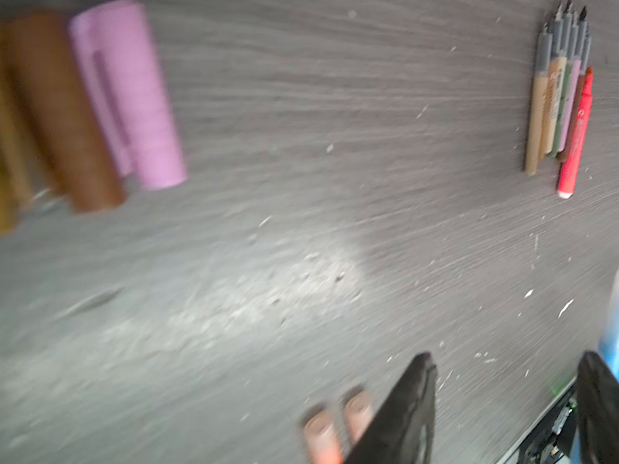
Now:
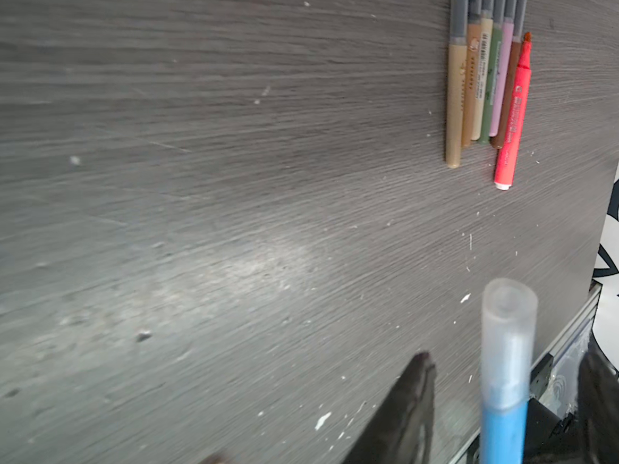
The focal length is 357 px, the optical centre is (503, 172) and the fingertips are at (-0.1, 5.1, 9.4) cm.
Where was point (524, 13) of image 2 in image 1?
[588, 51]
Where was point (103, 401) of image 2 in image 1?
[313, 320]
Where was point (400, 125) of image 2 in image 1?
[497, 138]
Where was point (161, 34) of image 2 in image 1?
[380, 69]
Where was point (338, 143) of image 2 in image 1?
[458, 148]
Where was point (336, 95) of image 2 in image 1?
[461, 113]
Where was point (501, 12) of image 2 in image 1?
[572, 51]
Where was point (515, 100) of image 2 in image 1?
[578, 121]
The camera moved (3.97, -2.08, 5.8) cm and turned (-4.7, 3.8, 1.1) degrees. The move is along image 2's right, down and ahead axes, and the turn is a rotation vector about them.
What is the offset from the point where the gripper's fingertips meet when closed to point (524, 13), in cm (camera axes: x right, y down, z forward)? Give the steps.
Match in image 1: (588, 51)
Lens distortion: small
Corrected for the turn = (588, 51) rotated by (4.7, -3.8, -1.1) degrees = (563, 18)
Shift in x = 563 − 524 = 39 px
Pixels from centre = 563 − 503 = 60 px
Depth = (focal length × move right − pixels from centre × move ahead) ÷ shift = (357 × 3.97 − 60 × 5.8) ÷ 39 = (1417.29 − 348) ÷ 39 = 1069.29 ÷ 39 = 27.4 cm
Right of the camera ≈ 1.6 cm
Down from the camera ≈ -11.4 cm
From the fingertips = (right, down, depth) − fingertips = (1.6, -11.4, 27.4) − (-0.1, 5.1, 9.4) = (1.7, -16.5, 18.0) cm
If I closed now, would that point be between the fingertips? no
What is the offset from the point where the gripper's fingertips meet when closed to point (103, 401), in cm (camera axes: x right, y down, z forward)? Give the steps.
Match in image 1: (313, 320)
Lens distortion: small
Corrected for the turn = (313, 320) rotated by (4.7, -3.8, -1.1) degrees = (291, 295)
Shift in x = 291 − 103 = 188 px
Pixels from centre = 291 − 503 = -212 px
Depth = (focal length × move right − pixels from centre × move ahead) ÷ shift = (357 × 3.97 − (-212) × 5.8) ÷ 188 = (1417.29 − (-1229.6)) ÷ 188 = 2646.89 ÷ 188 = 14.1 cm
Right of the camera ≈ -15.9 cm
Down from the camera ≈ 8.5 cm
From the fingertips = (right, down, depth) − fingertips = (-15.9, 8.5, 14.1) − (-0.1, 5.1, 9.4) = (-15.8, 3.4, 4.7) cm
If I closed now, would that point be between the fingertips? no
